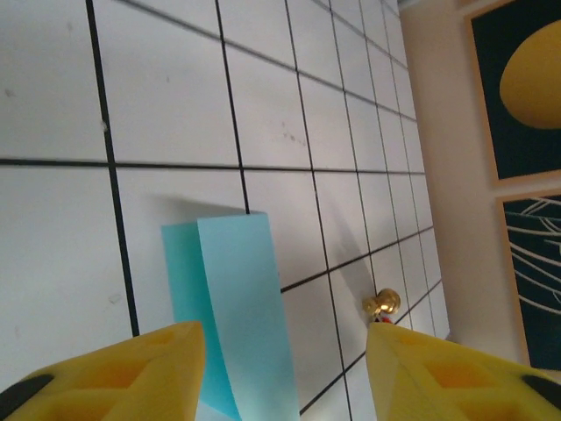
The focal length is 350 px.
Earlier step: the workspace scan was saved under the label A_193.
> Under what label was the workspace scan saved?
The workspace scan was saved under the label A_193.
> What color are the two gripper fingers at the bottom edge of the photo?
Yellow
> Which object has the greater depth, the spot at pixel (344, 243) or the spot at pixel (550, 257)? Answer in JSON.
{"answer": "spot at pixel (550, 257)"}
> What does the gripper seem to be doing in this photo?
It seems to be approaching a light blue folded item, perhaps to pick it up or manipulate it.
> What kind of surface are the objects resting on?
They are resting on a white surface marked with a grid of dark lines.
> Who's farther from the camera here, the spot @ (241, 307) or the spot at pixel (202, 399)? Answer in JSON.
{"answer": "spot @ (241, 307)"}
